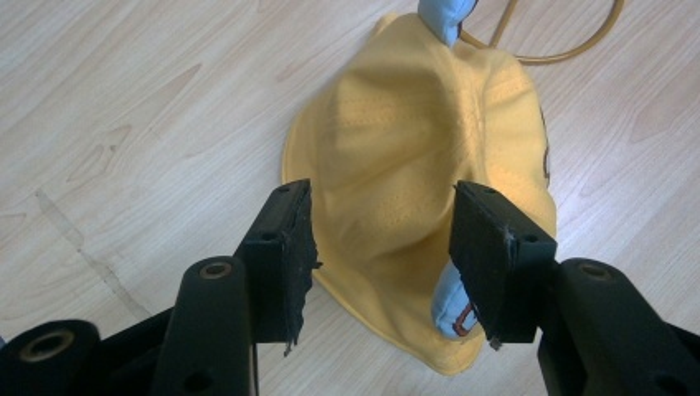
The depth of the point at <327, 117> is 20.3 cm.
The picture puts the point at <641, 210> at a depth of 26.2 cm.
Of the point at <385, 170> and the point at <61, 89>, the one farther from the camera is the point at <61, 89>.
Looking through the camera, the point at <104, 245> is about 26.2 cm away.
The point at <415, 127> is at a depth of 16.6 cm.
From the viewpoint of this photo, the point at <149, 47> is 28.6 cm away.
